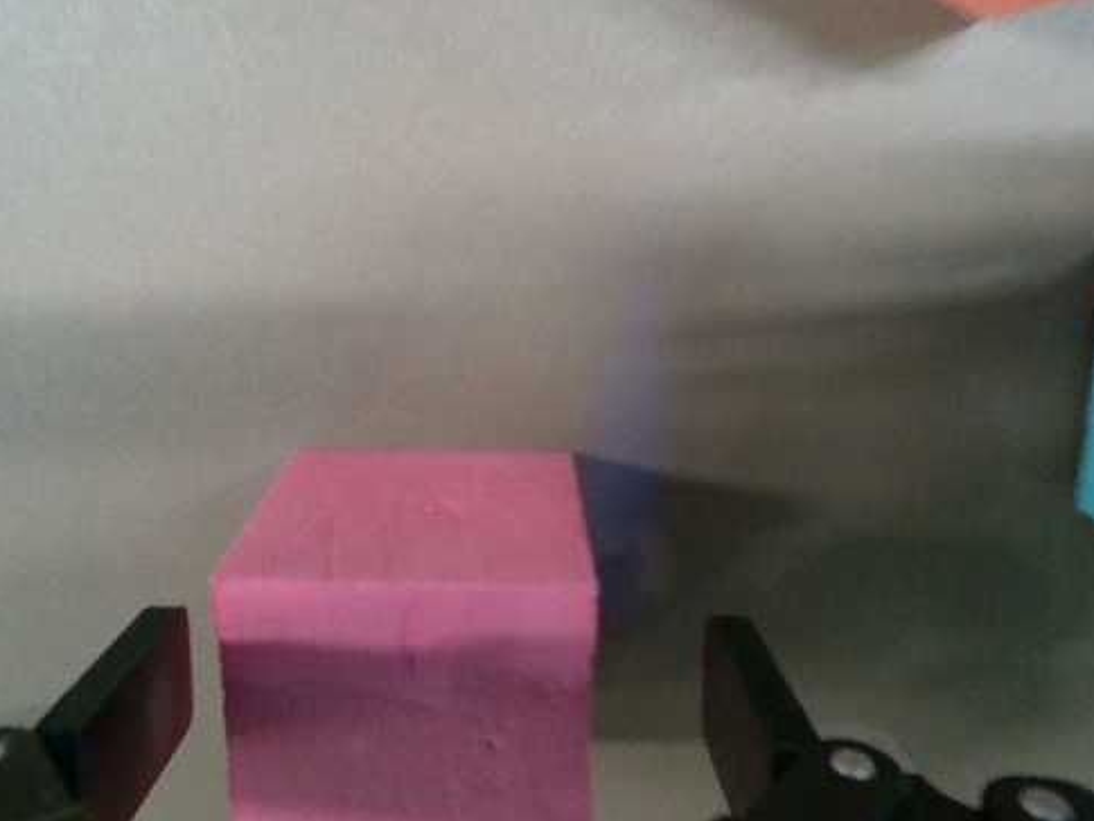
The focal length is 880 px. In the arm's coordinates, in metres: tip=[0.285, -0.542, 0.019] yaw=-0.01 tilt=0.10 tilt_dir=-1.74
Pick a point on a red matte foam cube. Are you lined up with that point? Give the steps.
Red matte foam cube: at (409, 646)
Spot straight below the gripper: (448, 660)
Gap right in the picture ~ -0.002 m
Gap up in the picture ~ 0.024 m
Picture right, in the arm's axes = (cos(yaw), sin(yaw)) = (cos(-0.01), sin(-0.01)) = (1.000, -0.010)
Picture up, in the arm's axes = (-sin(yaw), cos(yaw)) = (0.010, 1.000)
Move = gap right * picture right + gap up * picture up = -0.002 * (1.000, -0.010) + 0.024 * (0.010, 1.000) = (-0.002, 0.024) m
Target = tip + move = (0.285, -0.542) + (-0.002, 0.024) = (0.283, -0.518) m
Length of the move = sqrt((-0.002)**2 + 0.024**2) = 0.024 m
Lined up (within 0.02 m)? 0.024 >= 0.02, so no
